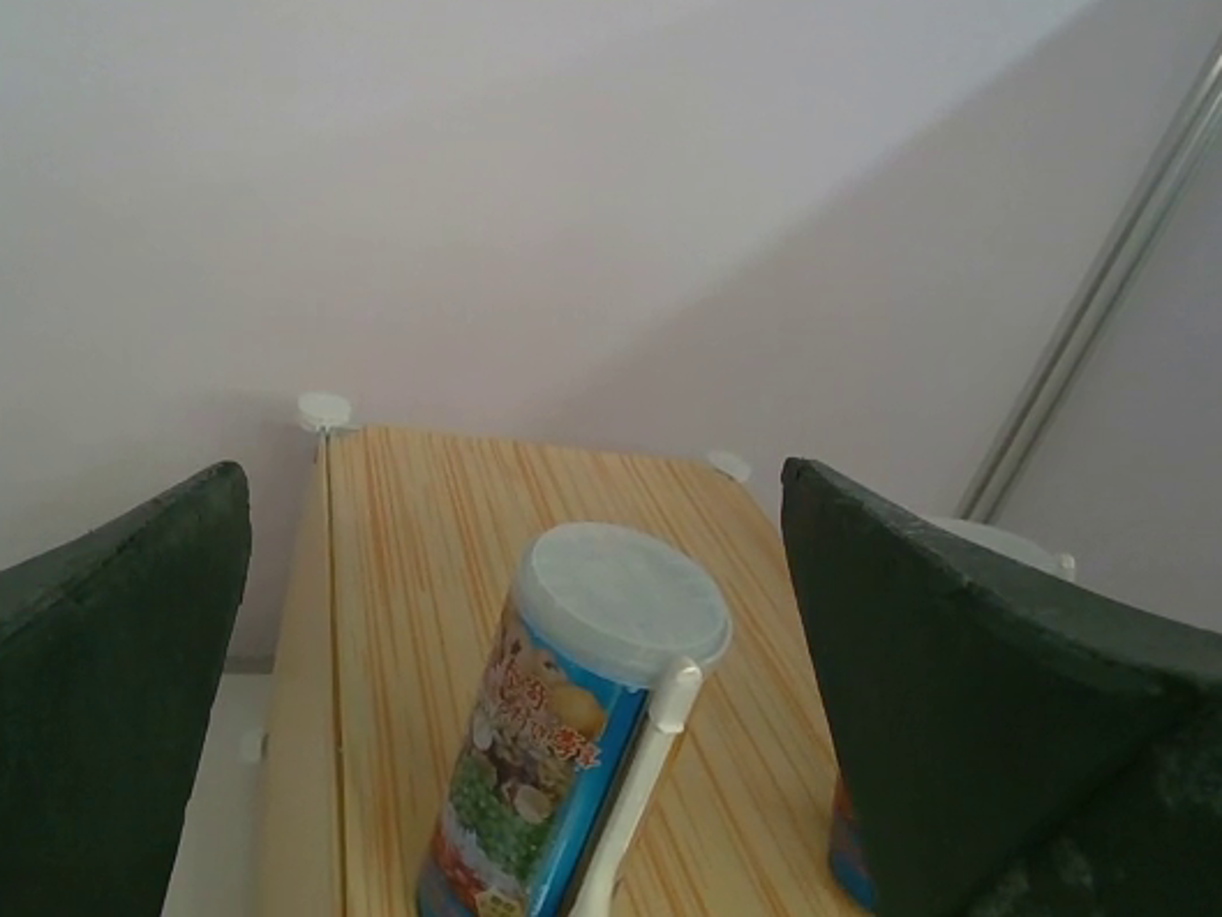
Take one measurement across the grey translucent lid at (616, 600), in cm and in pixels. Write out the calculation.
Real size: about 6.1 cm
Opposite edges: (525, 555), (721, 653)
Size in the image = sqrt((721 - 525)^2 + (653 - 555)^2) = 219 px
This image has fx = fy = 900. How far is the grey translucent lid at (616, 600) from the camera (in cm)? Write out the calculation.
Distance from the camera = focal length * real size / size in the image = 900 * 6.1 / 219 = 25.1 cm
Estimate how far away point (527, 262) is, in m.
0.707
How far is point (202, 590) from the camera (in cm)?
12.6
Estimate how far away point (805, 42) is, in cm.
68.4
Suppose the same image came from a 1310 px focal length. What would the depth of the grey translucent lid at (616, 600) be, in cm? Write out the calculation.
Distance from the camera = focal length * real size / size in the image = 1310 * 6.1 / 219 = 36.5 cm
